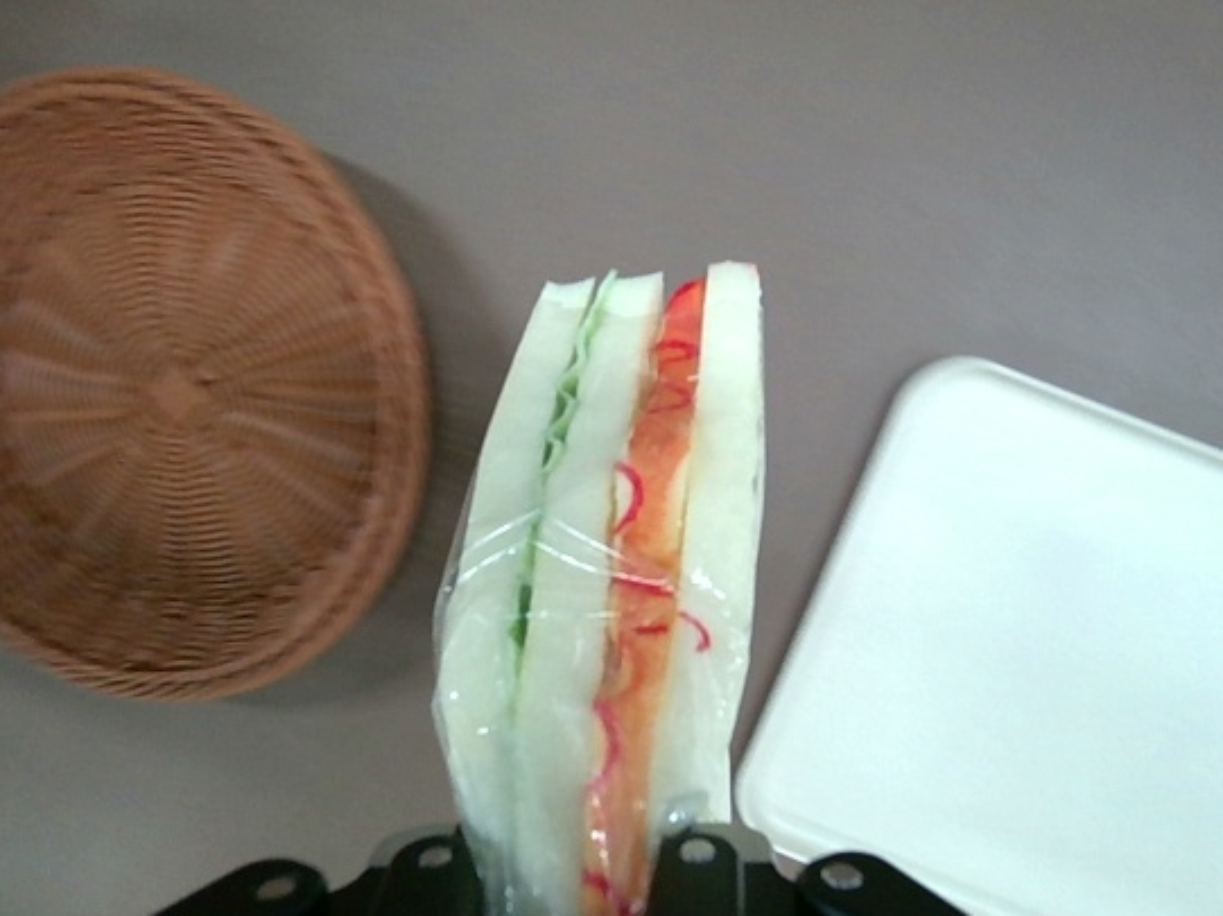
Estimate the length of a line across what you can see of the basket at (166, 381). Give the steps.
Actual span ~ 28.3 cm
Edges: (196, 84), (196, 697)
Apparent span = 697 - 84 = 613 px
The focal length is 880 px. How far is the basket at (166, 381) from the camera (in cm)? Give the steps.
Depth = focal length * actual span / apparent span = 880 * 28.3 / 613 = 40.6 cm
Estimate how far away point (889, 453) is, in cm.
42.1
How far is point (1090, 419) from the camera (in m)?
0.408
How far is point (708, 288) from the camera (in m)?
0.183
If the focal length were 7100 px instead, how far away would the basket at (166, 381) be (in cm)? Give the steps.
Depth = focal length * actual span / apparent span = 7100 * 28.3 / 613 = 327.8 cm
